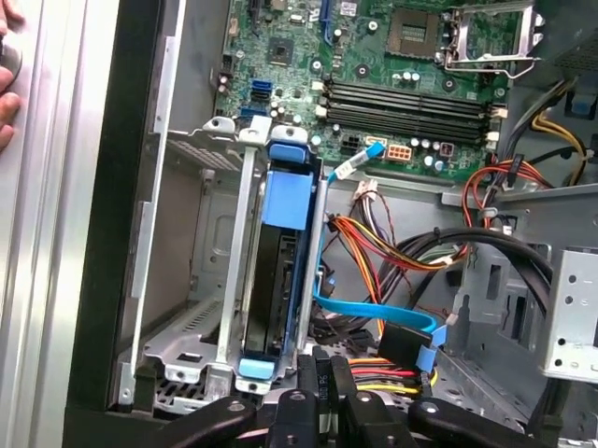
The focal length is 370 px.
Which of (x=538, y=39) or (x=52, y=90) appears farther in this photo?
(x=52, y=90)

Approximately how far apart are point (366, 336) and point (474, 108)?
0.687ft

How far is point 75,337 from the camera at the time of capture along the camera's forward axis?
6.48 inches

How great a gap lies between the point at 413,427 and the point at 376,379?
0.059 meters

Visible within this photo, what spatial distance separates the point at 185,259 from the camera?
0.306m

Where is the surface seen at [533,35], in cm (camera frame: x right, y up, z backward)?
(18.5, 15.4, -28.9)

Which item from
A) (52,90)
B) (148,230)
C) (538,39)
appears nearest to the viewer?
(148,230)

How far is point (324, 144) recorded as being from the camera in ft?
1.041

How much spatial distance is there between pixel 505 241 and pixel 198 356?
0.667ft

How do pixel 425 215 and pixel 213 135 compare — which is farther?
pixel 425 215

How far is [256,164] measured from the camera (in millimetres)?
185

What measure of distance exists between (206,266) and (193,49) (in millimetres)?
179

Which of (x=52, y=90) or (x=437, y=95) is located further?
(x=52, y=90)

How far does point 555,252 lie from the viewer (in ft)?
0.746

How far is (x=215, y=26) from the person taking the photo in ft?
0.962

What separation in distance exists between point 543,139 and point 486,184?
6.9 cm

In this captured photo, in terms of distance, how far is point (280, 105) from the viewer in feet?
1.041

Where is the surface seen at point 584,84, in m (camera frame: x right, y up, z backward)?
(0.239, 0.121, -0.306)

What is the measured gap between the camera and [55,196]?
0.339 m

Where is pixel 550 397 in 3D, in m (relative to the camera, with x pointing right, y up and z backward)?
(0.132, -0.088, -0.191)

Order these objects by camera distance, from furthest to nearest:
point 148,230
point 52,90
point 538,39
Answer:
1. point 52,90
2. point 538,39
3. point 148,230

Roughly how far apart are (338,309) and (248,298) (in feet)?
0.216

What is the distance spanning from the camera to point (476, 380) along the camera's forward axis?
0.274 meters
